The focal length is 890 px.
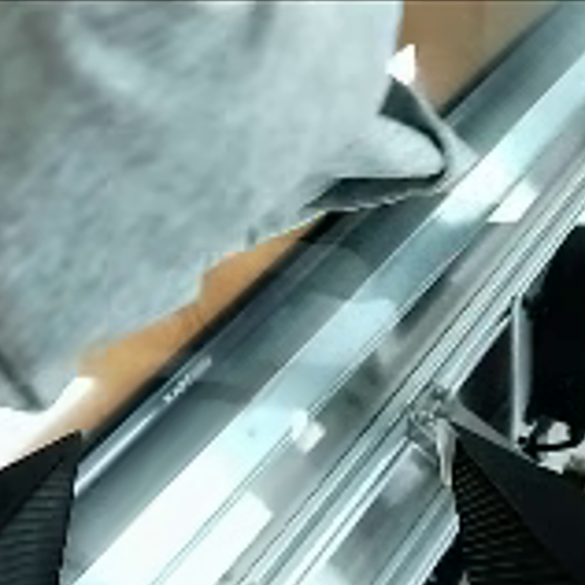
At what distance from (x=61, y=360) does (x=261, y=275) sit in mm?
124

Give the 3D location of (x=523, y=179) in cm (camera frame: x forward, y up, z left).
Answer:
(56.7, 7.1, -14.5)

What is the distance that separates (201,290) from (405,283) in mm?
141

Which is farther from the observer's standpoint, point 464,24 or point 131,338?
point 464,24

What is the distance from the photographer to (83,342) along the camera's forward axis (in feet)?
0.967

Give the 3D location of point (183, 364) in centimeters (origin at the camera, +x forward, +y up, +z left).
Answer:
(36.3, -3.0, 4.5)

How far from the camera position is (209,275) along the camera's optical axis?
0.359 meters

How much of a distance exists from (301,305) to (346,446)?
0.102 meters

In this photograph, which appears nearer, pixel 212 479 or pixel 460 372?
pixel 212 479

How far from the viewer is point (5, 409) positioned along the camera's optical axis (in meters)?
0.289

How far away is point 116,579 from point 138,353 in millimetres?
88

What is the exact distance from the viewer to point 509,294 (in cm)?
54.7

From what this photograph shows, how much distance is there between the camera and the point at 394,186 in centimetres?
40.5

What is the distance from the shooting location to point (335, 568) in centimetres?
49.3

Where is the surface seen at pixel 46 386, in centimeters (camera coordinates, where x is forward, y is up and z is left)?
(29.0, -3.1, 8.1)

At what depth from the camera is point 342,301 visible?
422mm

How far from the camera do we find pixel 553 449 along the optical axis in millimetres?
682

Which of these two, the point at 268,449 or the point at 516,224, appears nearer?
the point at 268,449

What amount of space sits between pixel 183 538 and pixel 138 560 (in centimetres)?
2.6

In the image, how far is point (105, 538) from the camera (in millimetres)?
328

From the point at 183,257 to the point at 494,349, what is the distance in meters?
0.303
